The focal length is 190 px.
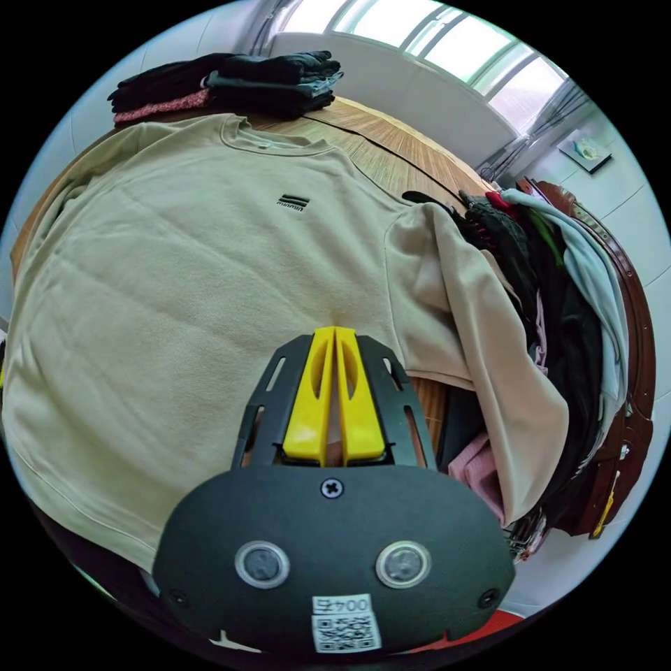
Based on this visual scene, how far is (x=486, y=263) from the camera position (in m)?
0.174

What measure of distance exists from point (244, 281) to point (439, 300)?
0.639ft

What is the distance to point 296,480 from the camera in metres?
0.046

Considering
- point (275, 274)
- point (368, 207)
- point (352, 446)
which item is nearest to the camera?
point (352, 446)

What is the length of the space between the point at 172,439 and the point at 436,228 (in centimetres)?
32.7

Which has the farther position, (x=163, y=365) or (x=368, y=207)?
(x=368, y=207)

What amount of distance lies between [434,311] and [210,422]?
23.1 cm

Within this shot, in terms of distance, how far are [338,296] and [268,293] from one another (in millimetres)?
60

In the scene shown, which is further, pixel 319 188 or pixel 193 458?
pixel 319 188

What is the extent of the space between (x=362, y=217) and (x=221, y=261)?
0.173 m

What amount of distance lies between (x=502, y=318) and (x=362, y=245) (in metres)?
0.167

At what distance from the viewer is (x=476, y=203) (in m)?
0.317

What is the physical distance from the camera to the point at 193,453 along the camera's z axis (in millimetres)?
98

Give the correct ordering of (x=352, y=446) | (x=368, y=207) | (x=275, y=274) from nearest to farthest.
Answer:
(x=352, y=446) < (x=275, y=274) < (x=368, y=207)

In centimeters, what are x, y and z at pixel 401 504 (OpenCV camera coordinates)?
(1.7, 4.4, 4.0)

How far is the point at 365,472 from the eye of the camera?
4.8 centimetres

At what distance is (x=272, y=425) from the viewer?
6.6 centimetres

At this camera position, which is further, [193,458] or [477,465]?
[477,465]

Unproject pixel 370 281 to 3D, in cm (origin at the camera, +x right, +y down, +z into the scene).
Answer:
(3.2, -5.7, 18.0)

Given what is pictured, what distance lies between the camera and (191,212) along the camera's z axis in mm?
146

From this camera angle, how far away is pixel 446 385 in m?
0.197

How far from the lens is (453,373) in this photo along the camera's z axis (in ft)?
0.583

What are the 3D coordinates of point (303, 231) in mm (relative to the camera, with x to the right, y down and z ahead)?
(-34, -109, 178)
